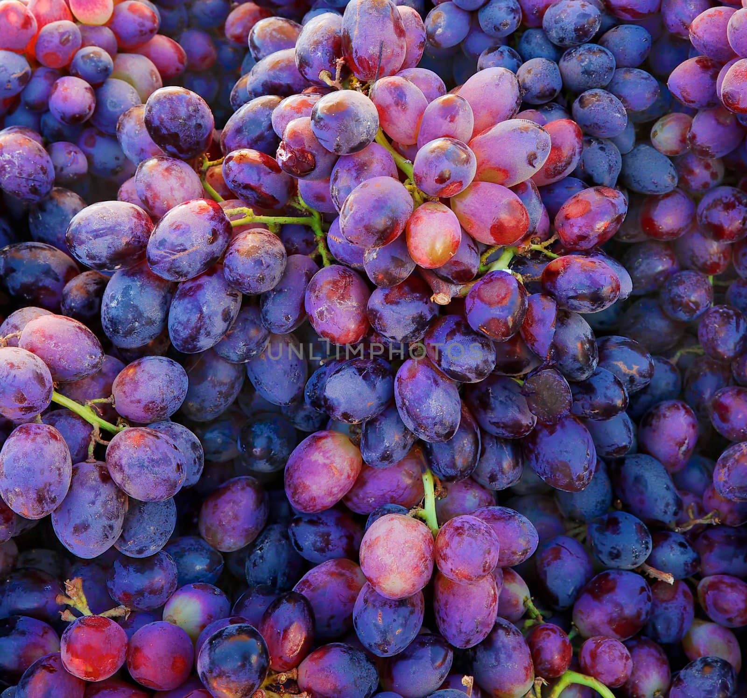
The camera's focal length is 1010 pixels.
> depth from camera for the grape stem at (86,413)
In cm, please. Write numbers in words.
Twenty-eight centimetres
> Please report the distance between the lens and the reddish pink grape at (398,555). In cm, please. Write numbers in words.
Twenty-six centimetres
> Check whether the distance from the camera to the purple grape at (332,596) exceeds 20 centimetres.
Yes
